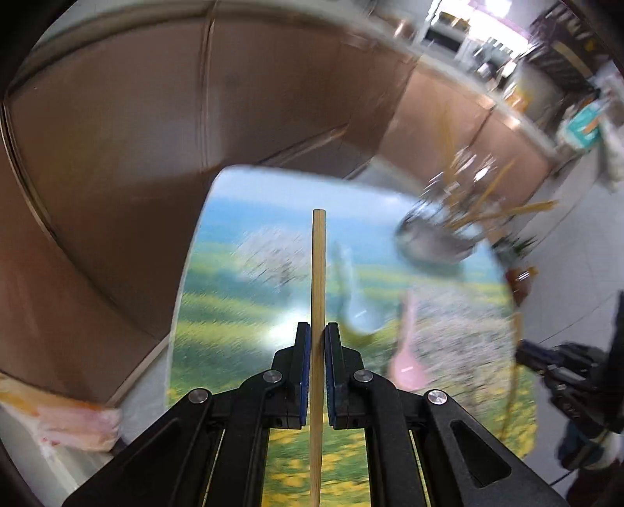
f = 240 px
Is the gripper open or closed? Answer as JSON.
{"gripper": "closed"}
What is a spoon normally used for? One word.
Eating
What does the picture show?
A robot gripper holds a thin wooden stick above a small table with a landscape print, on which there are a blue spoon, a pink spoon and a clear container of sticks.
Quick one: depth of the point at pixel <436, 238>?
Roughly 0.340 meters.
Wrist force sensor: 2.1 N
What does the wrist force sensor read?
The wrist force sensor reads 2.1 N.
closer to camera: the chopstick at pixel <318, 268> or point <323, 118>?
The chopstick at pixel <318, 268>.
